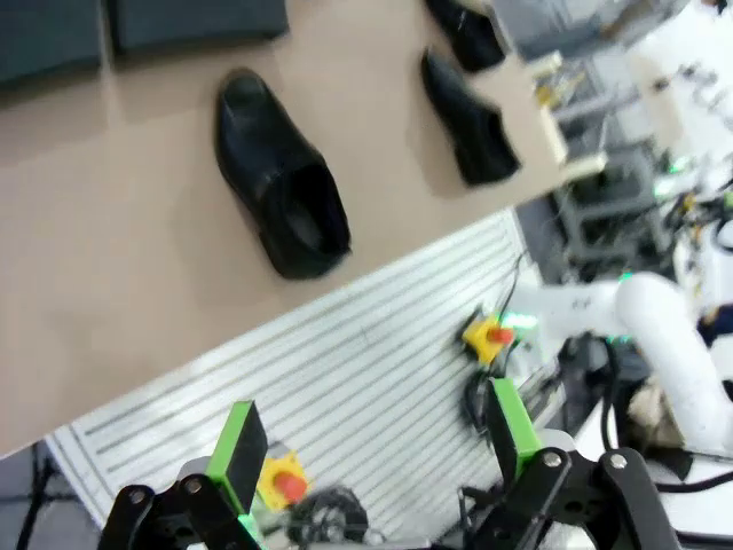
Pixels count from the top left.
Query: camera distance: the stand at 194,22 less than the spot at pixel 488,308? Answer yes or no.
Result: yes
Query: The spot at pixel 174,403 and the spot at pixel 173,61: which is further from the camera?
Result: the spot at pixel 174,403
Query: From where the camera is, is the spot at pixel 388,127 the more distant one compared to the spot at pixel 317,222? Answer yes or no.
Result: yes
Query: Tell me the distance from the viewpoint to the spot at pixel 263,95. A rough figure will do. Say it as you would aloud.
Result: forty-five centimetres
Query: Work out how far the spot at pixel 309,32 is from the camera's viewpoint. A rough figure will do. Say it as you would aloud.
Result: fifty-four centimetres
